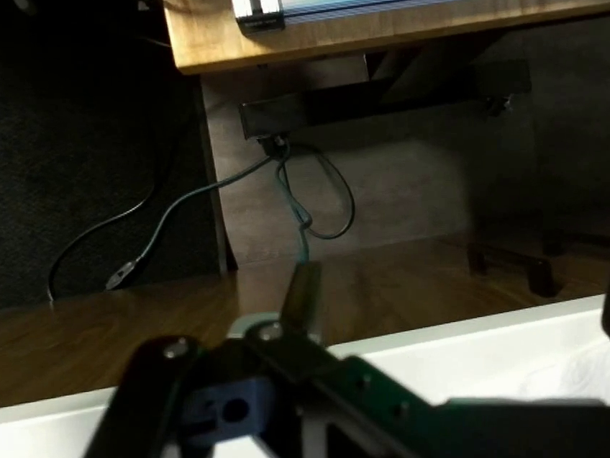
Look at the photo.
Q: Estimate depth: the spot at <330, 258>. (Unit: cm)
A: 114.4 cm.
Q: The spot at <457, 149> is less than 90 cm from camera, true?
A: Nope.
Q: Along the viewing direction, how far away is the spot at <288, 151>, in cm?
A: 116.6 cm.
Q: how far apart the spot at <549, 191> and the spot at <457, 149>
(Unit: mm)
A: 246 mm.
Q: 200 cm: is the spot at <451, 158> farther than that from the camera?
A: Nope.
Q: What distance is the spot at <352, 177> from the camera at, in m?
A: 1.190 m.
